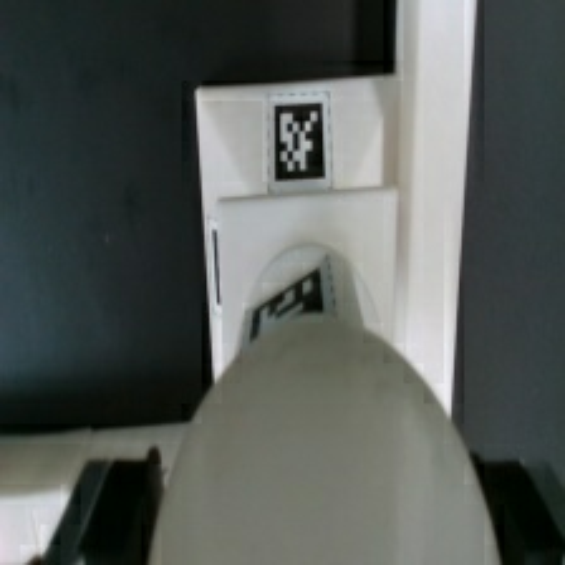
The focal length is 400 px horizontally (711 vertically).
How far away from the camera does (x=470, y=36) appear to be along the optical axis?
0.144 metres

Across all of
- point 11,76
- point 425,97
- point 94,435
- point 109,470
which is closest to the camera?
point 109,470

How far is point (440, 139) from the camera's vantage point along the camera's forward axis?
0.495 ft

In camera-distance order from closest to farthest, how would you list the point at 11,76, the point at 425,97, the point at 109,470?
1. the point at 109,470
2. the point at 425,97
3. the point at 11,76

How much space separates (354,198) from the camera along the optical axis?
0.121 meters

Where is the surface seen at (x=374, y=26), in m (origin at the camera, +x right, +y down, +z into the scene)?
(0.038, -0.061, 0.172)

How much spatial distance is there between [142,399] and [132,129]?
7.6 centimetres

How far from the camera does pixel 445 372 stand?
169 millimetres

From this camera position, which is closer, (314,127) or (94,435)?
(314,127)

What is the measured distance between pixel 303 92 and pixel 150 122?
0.069 m

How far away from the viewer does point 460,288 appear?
195 millimetres

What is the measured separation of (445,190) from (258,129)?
75 mm

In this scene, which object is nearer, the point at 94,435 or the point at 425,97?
the point at 425,97

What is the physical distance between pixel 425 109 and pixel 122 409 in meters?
0.163

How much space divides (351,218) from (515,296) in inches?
4.70

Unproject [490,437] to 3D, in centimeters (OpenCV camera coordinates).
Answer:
(10.7, 4.7, 21.0)

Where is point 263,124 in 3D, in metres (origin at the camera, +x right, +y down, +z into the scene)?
(-0.010, -0.036, 0.164)

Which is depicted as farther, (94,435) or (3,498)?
(94,435)

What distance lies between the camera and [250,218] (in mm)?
122

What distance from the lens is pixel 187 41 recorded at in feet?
0.565

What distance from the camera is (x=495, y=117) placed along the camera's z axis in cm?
18.0

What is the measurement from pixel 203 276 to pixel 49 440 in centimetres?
9.4

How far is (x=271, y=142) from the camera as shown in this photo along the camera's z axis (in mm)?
163
